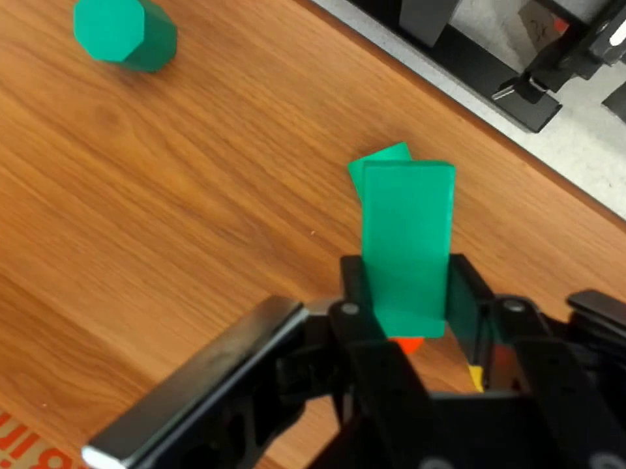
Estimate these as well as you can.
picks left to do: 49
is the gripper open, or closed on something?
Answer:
Closed on a green block
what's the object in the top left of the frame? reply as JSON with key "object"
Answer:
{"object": "green octagonal block"}
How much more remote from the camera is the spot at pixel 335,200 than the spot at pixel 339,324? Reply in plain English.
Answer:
I'd say 18.1 centimetres.
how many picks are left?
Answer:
49 picks
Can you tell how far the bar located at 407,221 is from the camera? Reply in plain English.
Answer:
16.0 centimetres from the camera.
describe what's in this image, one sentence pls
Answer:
A black gripper holds a green rectangular block over a wood-grain surface, with another green block partly hidden behind it, a green octagonal piece off to one side and some black hardware on a grey surface nearby.
